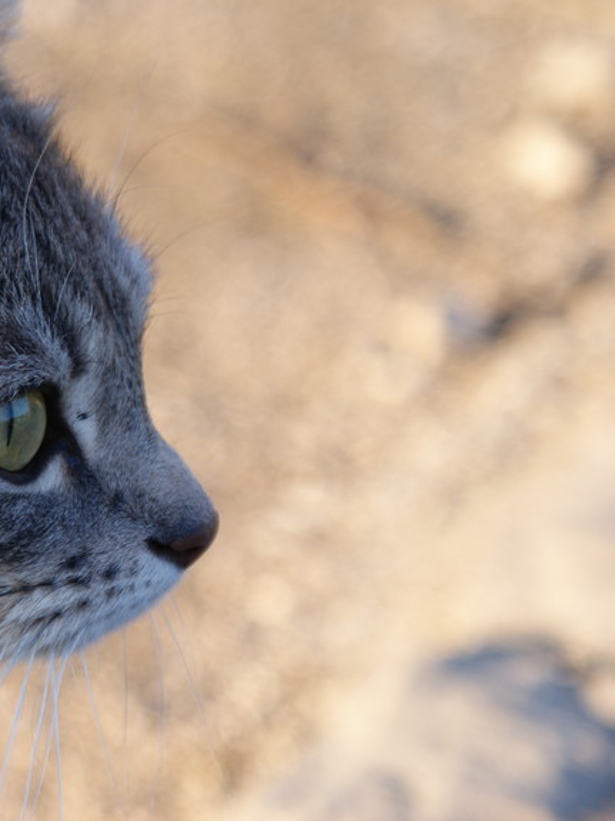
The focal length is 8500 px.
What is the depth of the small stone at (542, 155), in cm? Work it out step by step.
Edges: (500, 159), (595, 159)
Real span ≈ 2.5 cm
Span in pixels = 595 - 500 = 95 px
Distance = focal length × real span / span in pixels = 8500 × 2.5 / 95 = 223.7 cm
